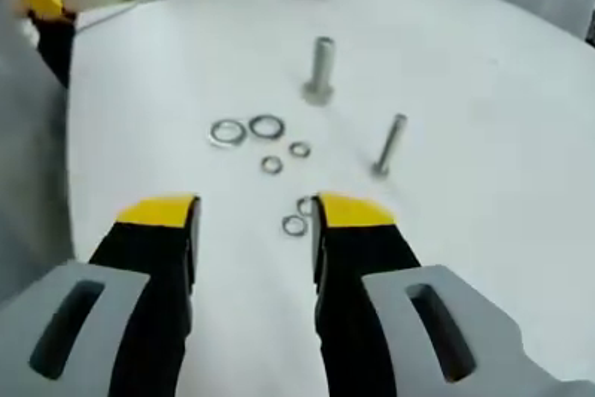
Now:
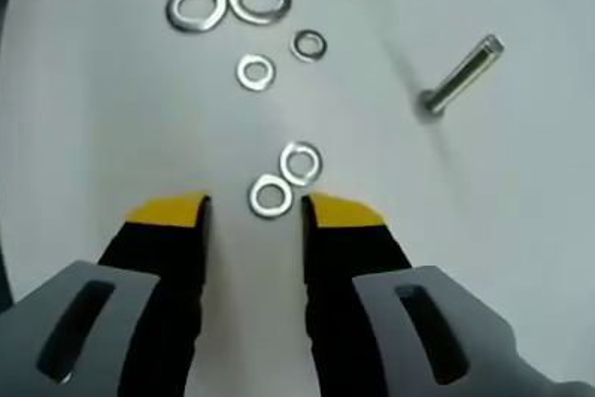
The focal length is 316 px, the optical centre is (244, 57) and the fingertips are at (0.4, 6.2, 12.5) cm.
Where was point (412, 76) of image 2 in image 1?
[366, 157]
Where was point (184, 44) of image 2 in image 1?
[221, 154]
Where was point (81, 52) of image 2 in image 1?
[147, 162]
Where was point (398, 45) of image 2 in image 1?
[356, 143]
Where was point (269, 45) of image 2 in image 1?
[275, 151]
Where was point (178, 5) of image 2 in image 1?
[212, 133]
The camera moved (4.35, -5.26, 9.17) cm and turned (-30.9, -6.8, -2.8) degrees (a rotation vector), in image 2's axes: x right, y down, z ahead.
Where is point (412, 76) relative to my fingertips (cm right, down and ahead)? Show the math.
In image 1: (366, 157)
Lens distortion: too large to triangulate
Depth by eye ≈ 14.6 cm
Right of the camera ≈ 8.6 cm
Down from the camera ≈ 1.0 cm
From the fingertips = (right, down, depth) − fingertips = (8.6, 1.0, 14.6) − (0.4, 6.2, 12.5) = (8.2, -5.2, 2.1) cm
Would closing now pinch that exact spot? no
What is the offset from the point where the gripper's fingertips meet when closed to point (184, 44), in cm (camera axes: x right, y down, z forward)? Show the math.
In image 1: (221, 154)
Lens distortion: small
With the camera's turn undone = (221, 154) rotated by (30.9, 6.8, 2.8) degrees = (259, -21)
Parallax in x = 259 − 184 = 75 px
Pixels from centre = 259 − 244 = 15 px
Depth = (focal length × move right − pixels from centre × move ahead) / parallax = (316 × 4.35 − 15 × 9.17) / 75 = (1374.6 − 137.55) / 75 = 1237.05 / 75 = 16.5 cm
Right of the camera = (x − centre x) × depth / focal length = (184 − 244) × 16.5 / 316 = -3.1 cm
Down from the camera = (y − centre y) × depth / focal length = (44 − 57) × 16.5 / 316 = -0.7 cm
From the fingertips = (right, down, depth) − fingertips = (-3.1, -0.7, 16.5) − (0.4, 6.2, 12.5) = (-3.5, -6.9, 4.0) cm
Would closing now pinch that exact spot? no
